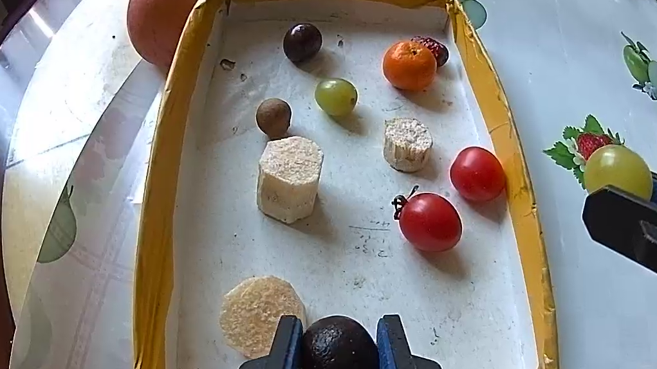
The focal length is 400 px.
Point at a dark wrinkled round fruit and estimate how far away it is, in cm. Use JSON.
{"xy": [340, 358], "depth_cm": 11.0}
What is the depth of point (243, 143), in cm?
23.4
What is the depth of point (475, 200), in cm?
21.8
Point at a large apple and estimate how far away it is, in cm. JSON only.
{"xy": [162, 16], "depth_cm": 22.4}
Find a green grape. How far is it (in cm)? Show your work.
Pixel: (336, 96)
Endpoints: (315, 86), (354, 108)
Span in pixels = √((354 - 315)² + (108 - 86)²) = 45 px
Real span ≈ 2.8 cm
Depth = focal length · real span / span in pixels = 400 · 2.8 / 45 = 24.9 cm
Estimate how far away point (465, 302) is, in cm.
20.3
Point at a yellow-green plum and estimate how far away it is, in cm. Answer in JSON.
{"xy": [617, 173], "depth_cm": 10.1}
